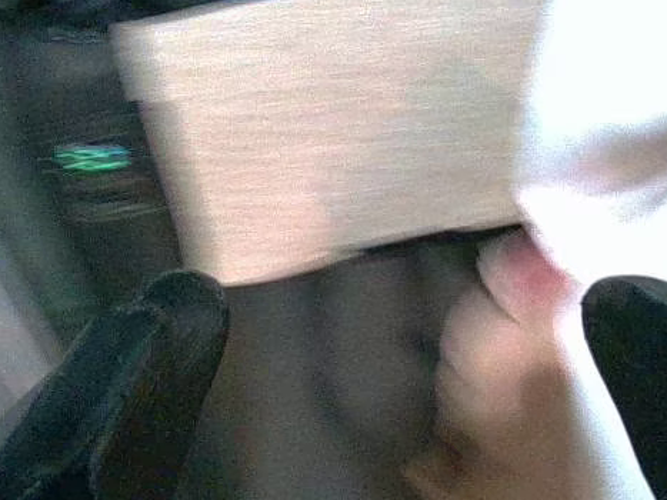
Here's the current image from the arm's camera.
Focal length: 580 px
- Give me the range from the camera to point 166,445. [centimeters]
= 7.9
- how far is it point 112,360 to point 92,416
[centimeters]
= 0.7
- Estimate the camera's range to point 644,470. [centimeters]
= 8.4
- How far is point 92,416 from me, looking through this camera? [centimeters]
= 6.4
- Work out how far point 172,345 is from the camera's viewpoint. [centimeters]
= 7.7
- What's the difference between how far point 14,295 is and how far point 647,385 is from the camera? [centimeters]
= 28.6
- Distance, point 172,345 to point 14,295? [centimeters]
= 34.2
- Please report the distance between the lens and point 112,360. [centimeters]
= 6.9
